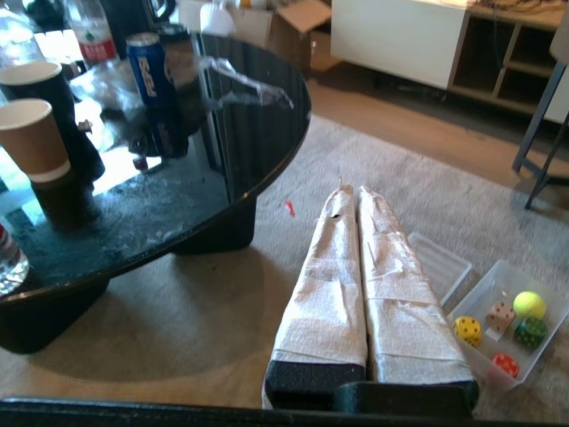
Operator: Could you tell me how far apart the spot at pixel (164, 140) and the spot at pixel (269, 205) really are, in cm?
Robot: 55.8
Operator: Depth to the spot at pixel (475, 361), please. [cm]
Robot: 74.5
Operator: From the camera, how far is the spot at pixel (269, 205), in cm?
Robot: 119.9
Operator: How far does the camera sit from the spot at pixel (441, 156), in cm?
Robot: 137.2
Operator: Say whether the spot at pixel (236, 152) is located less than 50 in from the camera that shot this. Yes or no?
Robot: Yes.
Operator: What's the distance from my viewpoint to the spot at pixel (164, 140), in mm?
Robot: 674
